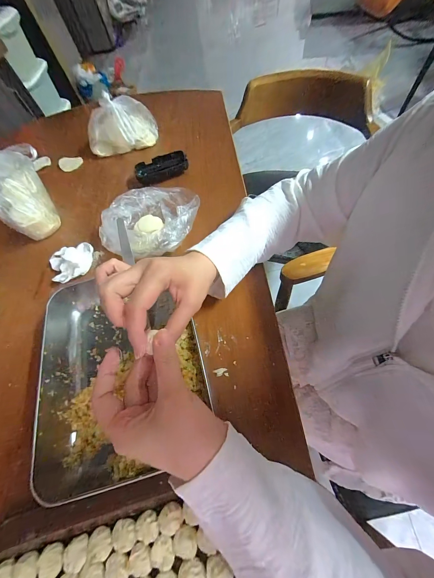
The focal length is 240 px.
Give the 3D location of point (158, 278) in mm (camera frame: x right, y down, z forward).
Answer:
(-54, -10, 226)

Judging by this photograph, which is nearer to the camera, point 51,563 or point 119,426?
point 119,426

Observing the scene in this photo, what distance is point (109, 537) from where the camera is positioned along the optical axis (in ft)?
0.783

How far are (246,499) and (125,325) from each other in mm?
164

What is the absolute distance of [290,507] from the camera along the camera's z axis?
7.41 inches

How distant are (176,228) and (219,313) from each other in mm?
159

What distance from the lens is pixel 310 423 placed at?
1.554 feet

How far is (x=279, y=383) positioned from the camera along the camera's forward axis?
30.1 cm

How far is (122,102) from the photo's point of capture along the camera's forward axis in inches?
21.00

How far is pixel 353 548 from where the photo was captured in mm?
187

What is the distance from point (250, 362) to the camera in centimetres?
31.4

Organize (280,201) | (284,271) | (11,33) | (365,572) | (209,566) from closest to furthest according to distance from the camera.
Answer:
(365,572), (209,566), (280,201), (284,271), (11,33)

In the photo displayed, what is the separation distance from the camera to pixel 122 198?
0.437 metres

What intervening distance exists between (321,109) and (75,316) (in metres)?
1.037

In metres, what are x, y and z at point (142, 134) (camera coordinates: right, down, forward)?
(-0.177, -0.366, 0.574)

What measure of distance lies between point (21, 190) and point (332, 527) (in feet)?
2.009

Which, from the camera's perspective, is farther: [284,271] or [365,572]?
[284,271]

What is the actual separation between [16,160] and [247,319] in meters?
0.543

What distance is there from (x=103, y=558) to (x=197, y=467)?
16.8cm

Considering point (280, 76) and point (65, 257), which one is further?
point (280, 76)

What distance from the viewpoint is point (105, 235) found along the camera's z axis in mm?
408

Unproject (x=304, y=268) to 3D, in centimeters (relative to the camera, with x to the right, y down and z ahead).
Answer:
(19.8, -4.6, 54.6)

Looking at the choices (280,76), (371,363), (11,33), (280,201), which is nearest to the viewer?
(371,363)
